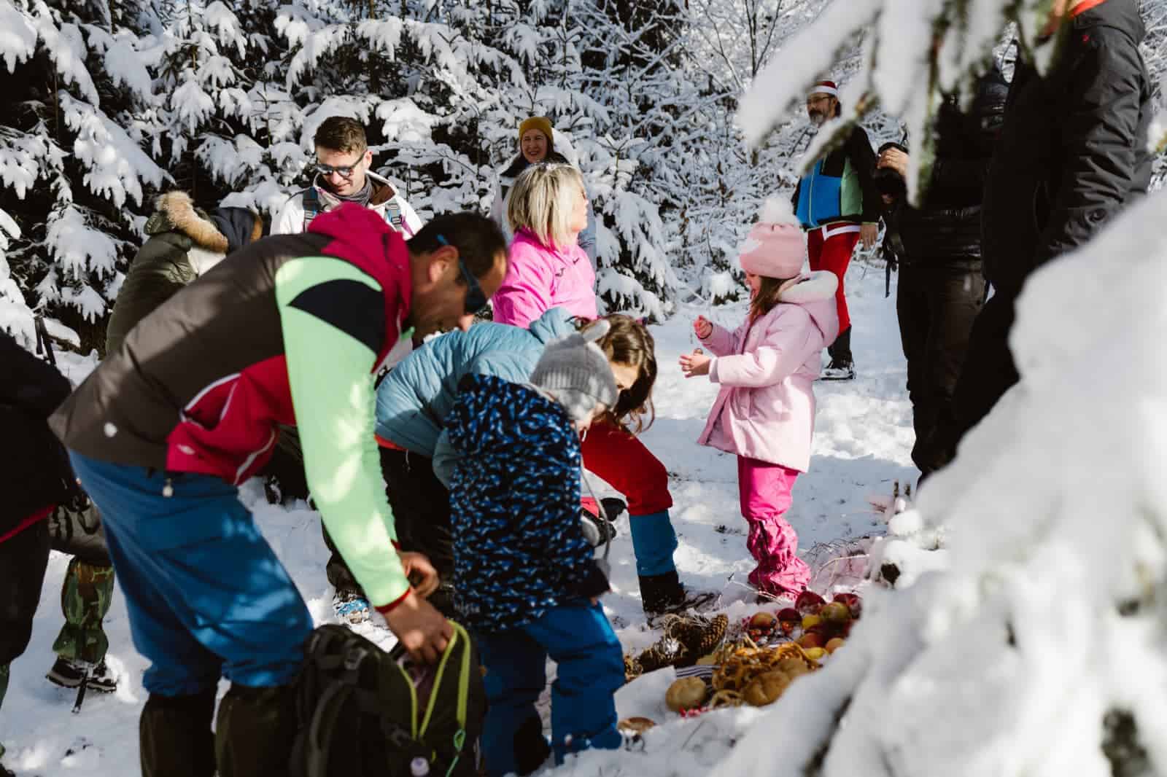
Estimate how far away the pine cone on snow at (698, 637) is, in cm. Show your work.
Opposite edges: (667, 630), (727, 630)
True size: about 23.2 cm
Apparent size = 727 - 667 = 60 px
Focal length: about 820 px
Depth = focal length * true size / apparent size = 820 * 23.2 / 60 = 317.1 cm
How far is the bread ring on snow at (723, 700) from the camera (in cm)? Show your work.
Opposite edges: (708, 704), (741, 699)
True size: about 10.8 cm
Apparent size = sqrt((741 - 708)^2 + (704 - 699)^2) = 33 px
Depth = focal length * true size / apparent size = 820 * 10.8 / 33 = 268.4 cm
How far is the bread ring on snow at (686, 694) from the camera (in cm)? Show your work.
Opposite edges: (665, 693), (708, 693)
True size: about 14.4 cm
Apparent size = 708 - 665 = 43 px
Depth = focal length * true size / apparent size = 820 * 14.4 / 43 = 274.6 cm
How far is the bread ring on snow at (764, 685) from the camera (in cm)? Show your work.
Opposite edges: (745, 703), (786, 672)
True size: about 15.8 cm
Apparent size = sqrt((786 - 745)^2 + (703 - 672)^2) = 51 px
Depth = focal length * true size / apparent size = 820 * 15.8 / 51 = 254.0 cm
